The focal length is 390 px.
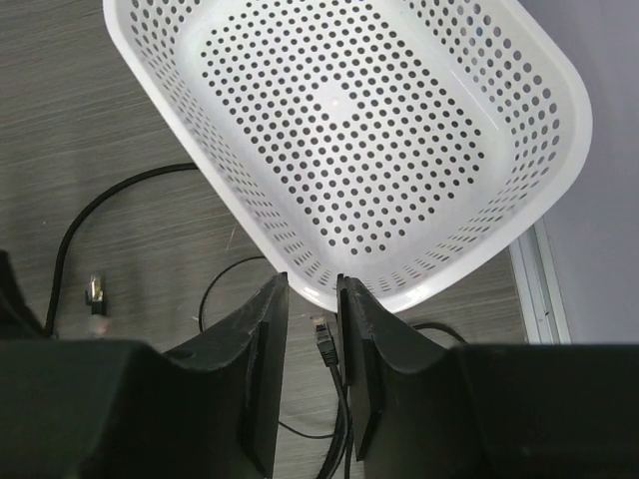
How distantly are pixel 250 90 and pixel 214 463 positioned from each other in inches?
13.99

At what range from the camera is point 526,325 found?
1.082 feet

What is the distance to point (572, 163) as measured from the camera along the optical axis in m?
0.245

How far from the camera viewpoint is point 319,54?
363 mm

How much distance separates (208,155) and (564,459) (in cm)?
28.5

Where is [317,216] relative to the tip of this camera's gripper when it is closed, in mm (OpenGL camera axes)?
(-1, 38, -197)

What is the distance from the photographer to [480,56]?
31.3 centimetres

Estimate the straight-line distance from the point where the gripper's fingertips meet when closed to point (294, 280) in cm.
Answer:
11.5

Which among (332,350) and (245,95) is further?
(245,95)

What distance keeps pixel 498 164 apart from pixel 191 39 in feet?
1.011

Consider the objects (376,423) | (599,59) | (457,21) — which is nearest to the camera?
(376,423)

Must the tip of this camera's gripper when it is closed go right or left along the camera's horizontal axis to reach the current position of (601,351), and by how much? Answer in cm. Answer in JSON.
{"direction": "right", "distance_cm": 2.7}

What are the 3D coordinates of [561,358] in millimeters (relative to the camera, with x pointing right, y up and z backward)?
(21, -10, -33)

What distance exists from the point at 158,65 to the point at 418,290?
0.900 feet

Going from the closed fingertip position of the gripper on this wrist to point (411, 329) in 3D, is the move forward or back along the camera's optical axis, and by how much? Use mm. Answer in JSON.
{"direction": "back", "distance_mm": 56}

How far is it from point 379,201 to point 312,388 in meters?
0.175

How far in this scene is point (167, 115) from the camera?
282mm

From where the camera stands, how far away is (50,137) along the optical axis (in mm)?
388

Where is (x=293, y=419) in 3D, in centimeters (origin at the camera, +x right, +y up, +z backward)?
(-2.4, -15.7, -33.9)

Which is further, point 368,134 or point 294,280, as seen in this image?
point 368,134

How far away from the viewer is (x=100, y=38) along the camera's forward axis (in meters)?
0.392

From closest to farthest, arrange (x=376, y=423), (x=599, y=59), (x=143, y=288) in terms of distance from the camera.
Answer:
(x=376, y=423) → (x=599, y=59) → (x=143, y=288)

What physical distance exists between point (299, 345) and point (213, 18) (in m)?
0.321

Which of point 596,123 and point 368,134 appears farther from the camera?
point 368,134

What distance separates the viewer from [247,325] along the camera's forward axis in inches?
3.66

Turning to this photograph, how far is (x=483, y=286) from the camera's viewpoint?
33.5cm

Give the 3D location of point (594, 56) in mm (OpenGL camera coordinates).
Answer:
(169, 113, -239)
